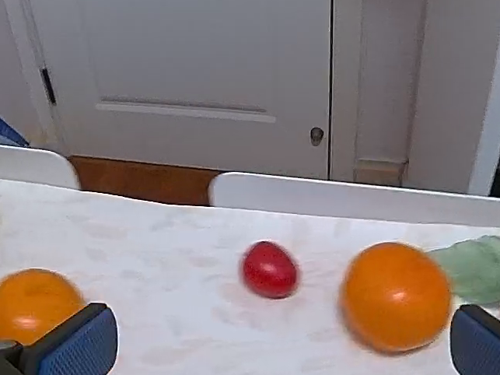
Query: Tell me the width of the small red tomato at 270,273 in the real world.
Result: Best guess: 3.5 centimeters.
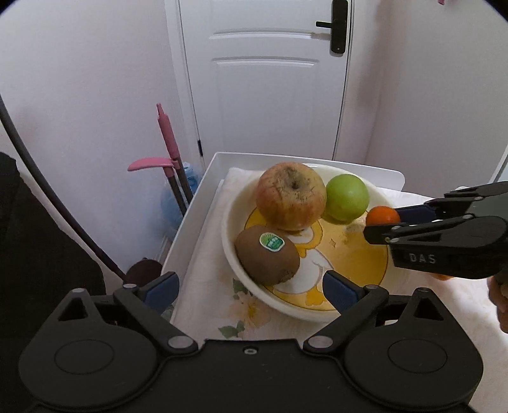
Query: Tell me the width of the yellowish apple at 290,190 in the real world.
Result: Best guess: 6.9 centimeters.
